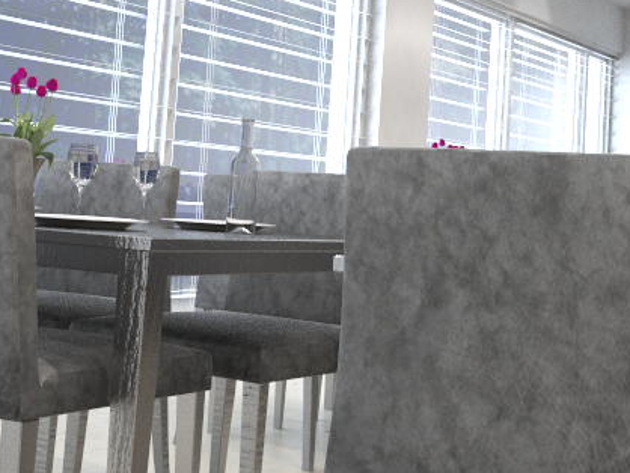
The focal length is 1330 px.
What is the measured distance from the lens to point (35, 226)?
203 cm

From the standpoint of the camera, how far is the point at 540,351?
129 centimetres

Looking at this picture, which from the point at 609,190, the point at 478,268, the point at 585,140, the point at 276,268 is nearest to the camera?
the point at 609,190

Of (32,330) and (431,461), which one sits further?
(32,330)

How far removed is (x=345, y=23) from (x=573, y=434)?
6325 mm

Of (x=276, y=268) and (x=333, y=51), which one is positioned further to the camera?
(x=333, y=51)

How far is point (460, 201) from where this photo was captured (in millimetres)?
1328

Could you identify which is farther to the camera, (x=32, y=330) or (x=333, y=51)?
(x=333, y=51)

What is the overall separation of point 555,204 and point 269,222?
1.64m

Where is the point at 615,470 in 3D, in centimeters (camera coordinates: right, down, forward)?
(28, 21, 126)

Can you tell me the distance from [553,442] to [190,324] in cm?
131

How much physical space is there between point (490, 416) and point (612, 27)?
32.9 ft

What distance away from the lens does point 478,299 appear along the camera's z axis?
52.3 inches

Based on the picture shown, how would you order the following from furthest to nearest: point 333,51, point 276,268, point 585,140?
1. point 585,140
2. point 333,51
3. point 276,268

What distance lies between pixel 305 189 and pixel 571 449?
160 centimetres

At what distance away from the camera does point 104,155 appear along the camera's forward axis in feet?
18.9

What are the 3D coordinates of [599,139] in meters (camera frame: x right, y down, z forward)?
(2.41, -0.82, 11.23)

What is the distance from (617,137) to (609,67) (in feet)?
1.98

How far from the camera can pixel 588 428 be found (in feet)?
4.16

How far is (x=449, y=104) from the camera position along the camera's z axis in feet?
28.5

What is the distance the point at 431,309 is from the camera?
136cm

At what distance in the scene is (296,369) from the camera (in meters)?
2.43

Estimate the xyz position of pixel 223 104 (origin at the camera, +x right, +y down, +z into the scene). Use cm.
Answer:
(-44, -64, 649)
